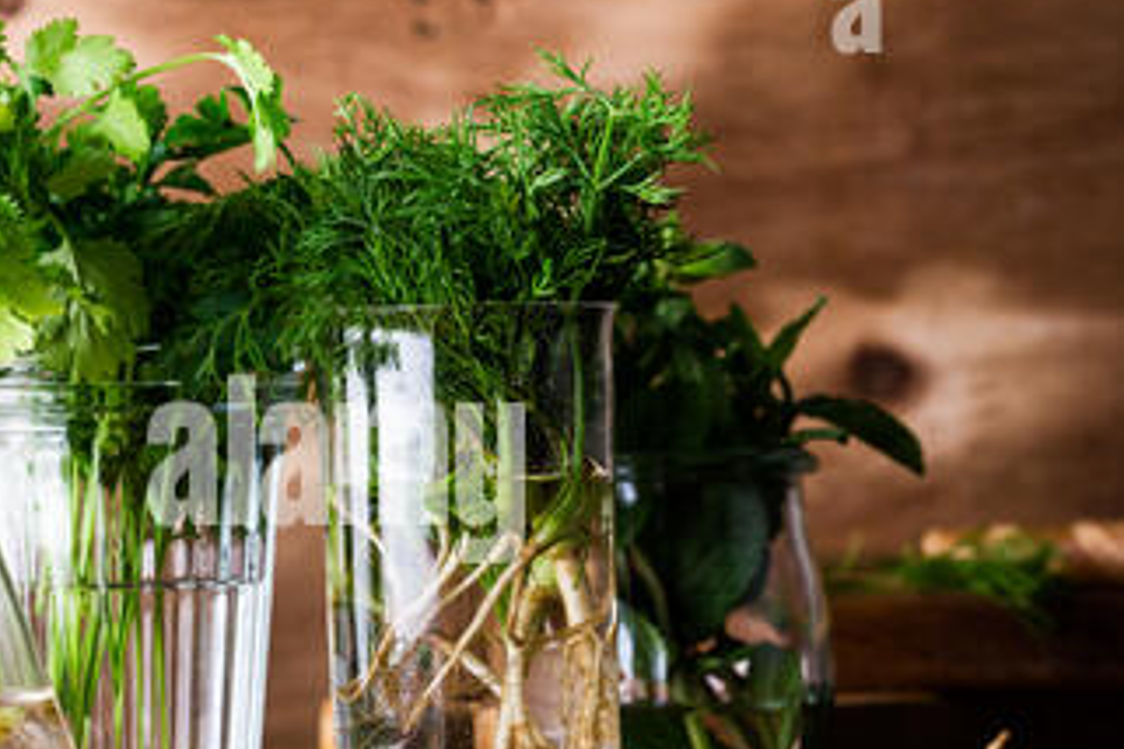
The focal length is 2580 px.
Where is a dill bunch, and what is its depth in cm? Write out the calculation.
Pixel: (484, 215)
Opposite edges: (281, 281), (705, 141)
Span in pixels = sqrt((705 - 281)^2 + (281 - 141)^2) = 447 px
Actual span ≈ 11.2 cm
Distance = focal length * actual span / span in pixels = 2580 * 11.2 / 447 = 64.6 cm
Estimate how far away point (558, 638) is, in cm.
65.1
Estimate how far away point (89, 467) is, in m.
0.68
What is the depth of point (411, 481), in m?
0.65
